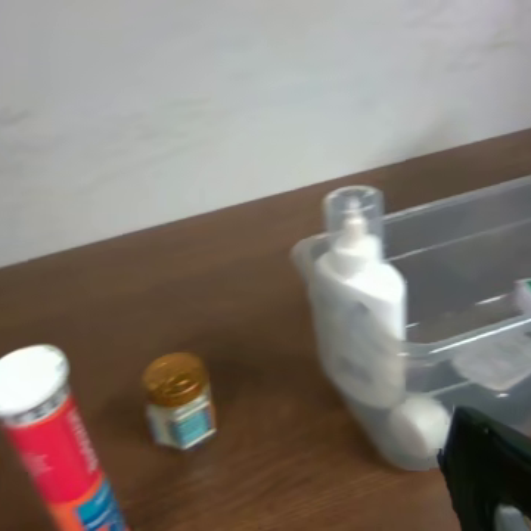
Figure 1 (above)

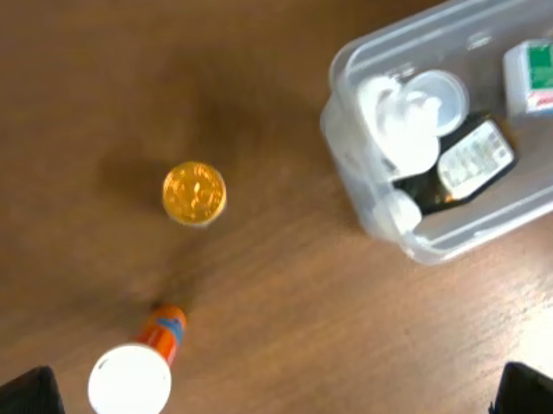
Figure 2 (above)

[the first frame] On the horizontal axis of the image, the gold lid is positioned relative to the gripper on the left.
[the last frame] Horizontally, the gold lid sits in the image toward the left.
